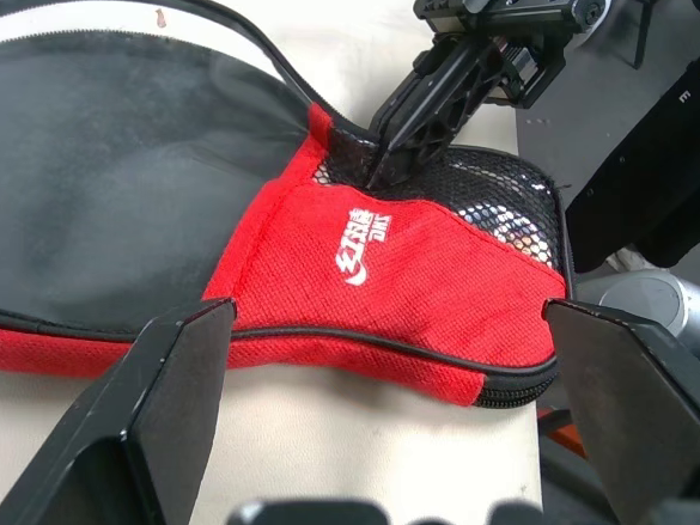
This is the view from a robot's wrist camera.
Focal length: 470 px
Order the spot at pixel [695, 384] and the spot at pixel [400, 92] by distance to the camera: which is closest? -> The spot at pixel [695, 384] is nearer.
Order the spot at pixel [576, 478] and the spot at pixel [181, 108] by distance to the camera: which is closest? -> The spot at pixel [576, 478] is nearer.
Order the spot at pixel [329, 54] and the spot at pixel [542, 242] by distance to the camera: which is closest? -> The spot at pixel [542, 242] is nearer.
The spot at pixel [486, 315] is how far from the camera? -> 15.5 cm.
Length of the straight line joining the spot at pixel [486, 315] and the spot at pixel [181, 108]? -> I'd say 15.0 cm.
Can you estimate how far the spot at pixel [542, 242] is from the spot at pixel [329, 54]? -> About 17.5 cm apart.
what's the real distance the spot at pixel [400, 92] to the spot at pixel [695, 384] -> Around 17.0 cm, point to point.
